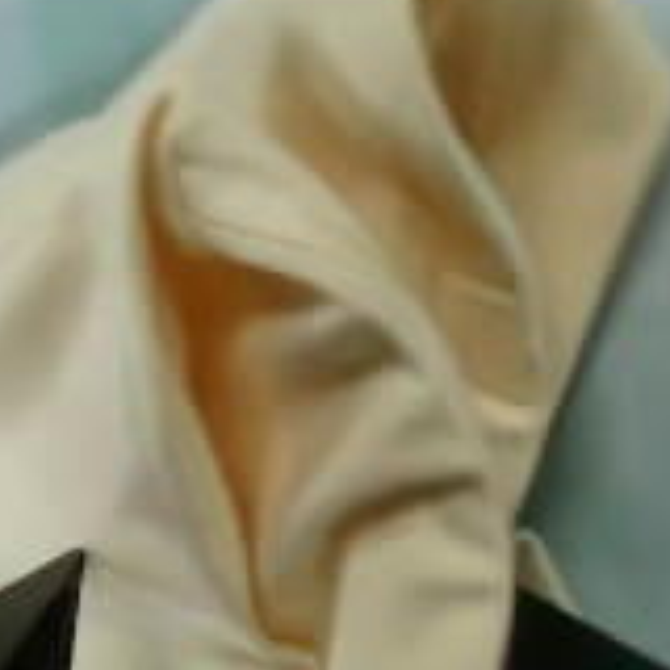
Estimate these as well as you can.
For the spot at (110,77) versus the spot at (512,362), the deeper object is the spot at (110,77).
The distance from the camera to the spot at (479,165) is 15.2 centimetres.
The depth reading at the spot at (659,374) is 14.1 centimetres.
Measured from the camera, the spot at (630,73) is 13.7 centimetres away.
